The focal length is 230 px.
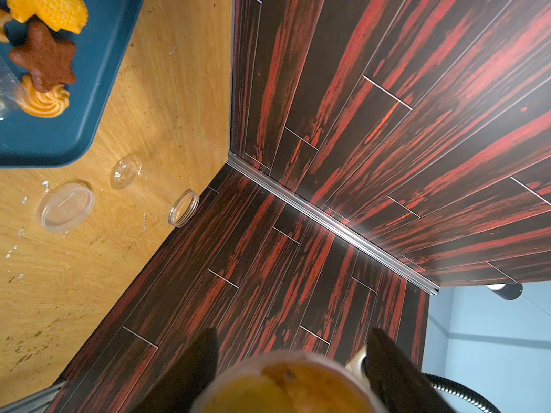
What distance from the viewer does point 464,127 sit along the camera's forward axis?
0.398 metres

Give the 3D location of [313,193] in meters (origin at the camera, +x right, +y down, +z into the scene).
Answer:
(0.138, -0.042, 0.809)

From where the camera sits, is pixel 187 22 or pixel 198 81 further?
pixel 198 81

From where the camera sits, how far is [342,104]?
1.614ft

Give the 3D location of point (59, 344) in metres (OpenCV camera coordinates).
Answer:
(-0.437, 0.263, 0.491)

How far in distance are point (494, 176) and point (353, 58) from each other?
34.9 cm

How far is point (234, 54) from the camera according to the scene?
54.3 cm

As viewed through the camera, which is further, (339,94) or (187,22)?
(339,94)

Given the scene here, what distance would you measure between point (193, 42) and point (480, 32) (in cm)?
42.0

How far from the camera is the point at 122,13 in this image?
0.859 ft

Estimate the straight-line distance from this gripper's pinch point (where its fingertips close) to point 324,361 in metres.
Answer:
0.023

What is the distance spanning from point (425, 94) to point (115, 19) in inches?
17.83

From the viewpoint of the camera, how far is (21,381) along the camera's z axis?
44.2 centimetres

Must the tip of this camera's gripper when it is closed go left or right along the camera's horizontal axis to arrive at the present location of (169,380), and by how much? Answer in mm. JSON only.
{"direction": "left", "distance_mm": 35}

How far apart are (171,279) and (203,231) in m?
0.163

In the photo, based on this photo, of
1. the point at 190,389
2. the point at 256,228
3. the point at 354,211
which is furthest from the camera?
the point at 256,228

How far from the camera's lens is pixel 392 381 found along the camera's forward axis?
0.230 feet

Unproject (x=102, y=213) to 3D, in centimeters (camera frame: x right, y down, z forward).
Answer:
(-28.9, 1.2, 40.5)

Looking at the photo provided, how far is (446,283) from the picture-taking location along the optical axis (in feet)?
2.623

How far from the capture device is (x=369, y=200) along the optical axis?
68.1cm

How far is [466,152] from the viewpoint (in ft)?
1.408

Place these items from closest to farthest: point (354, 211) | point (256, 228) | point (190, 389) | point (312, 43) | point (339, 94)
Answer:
point (190, 389) < point (312, 43) < point (339, 94) < point (354, 211) < point (256, 228)

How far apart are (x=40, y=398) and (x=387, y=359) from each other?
30.91 inches

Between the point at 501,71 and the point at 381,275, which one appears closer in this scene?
the point at 501,71

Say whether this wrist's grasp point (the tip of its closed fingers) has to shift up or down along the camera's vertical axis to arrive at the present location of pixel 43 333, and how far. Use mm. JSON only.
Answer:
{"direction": "down", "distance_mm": 159}

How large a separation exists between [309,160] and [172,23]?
17.49 inches

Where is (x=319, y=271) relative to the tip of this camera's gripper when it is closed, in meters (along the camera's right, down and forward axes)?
(0.152, 0.165, 0.720)
